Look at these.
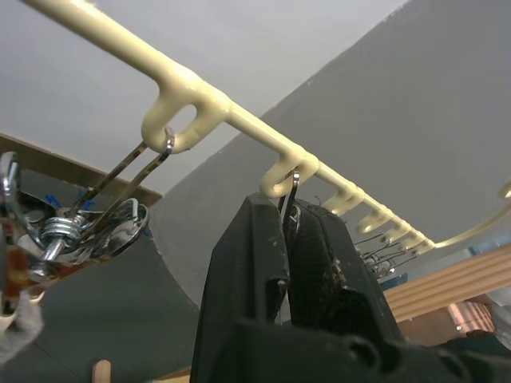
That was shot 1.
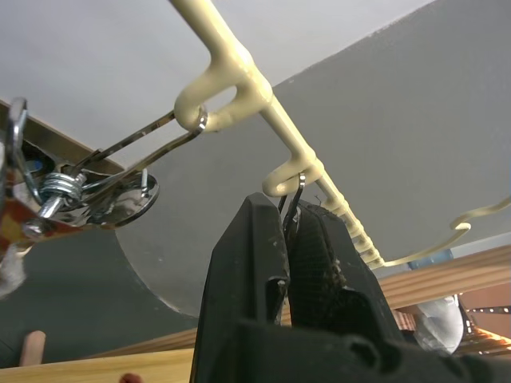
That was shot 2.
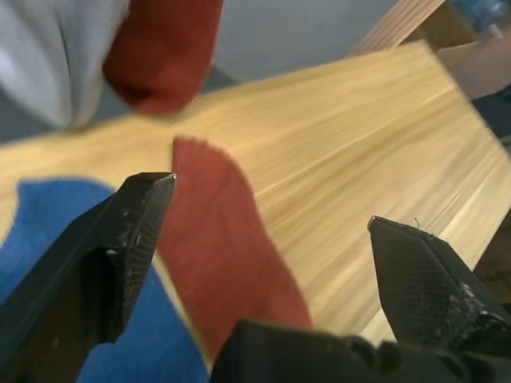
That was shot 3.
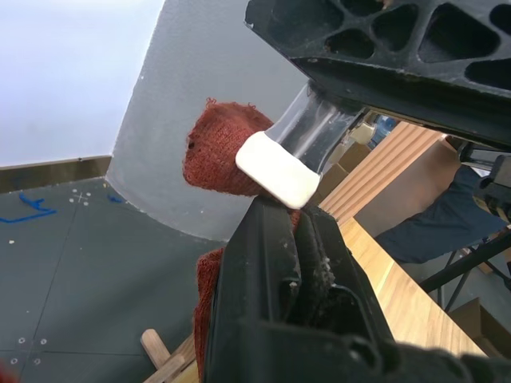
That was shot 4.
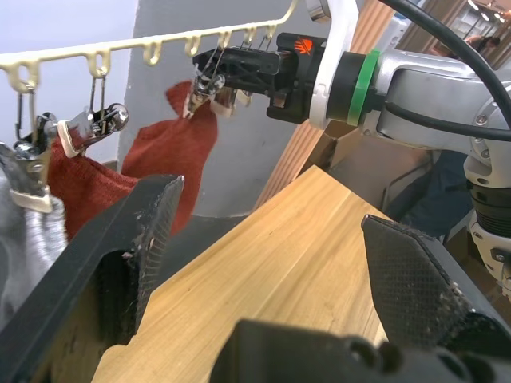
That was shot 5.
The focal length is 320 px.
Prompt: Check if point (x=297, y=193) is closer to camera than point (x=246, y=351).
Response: no

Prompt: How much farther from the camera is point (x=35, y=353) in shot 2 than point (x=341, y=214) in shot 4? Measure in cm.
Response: 39.8 cm

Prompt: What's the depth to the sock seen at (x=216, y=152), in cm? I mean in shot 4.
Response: approx. 8.3 cm

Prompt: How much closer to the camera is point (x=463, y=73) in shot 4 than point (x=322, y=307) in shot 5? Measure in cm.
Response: 37.5 cm

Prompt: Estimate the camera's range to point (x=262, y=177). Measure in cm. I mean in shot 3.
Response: approx. 29.5 cm

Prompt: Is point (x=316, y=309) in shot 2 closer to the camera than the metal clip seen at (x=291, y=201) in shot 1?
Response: yes

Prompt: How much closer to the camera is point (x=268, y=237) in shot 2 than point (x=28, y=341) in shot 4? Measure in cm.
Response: 62.8 cm

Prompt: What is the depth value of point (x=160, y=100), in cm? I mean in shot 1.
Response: approx. 8.2 cm

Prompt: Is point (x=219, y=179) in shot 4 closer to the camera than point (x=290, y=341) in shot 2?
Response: no

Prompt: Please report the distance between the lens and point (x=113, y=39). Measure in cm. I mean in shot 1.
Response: approx. 6.7 cm

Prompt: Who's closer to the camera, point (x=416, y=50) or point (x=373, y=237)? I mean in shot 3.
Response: point (x=373, y=237)

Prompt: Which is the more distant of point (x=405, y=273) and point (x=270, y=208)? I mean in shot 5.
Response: point (x=270, y=208)

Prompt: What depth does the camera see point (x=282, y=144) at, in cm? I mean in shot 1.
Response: approx. 10.0 cm

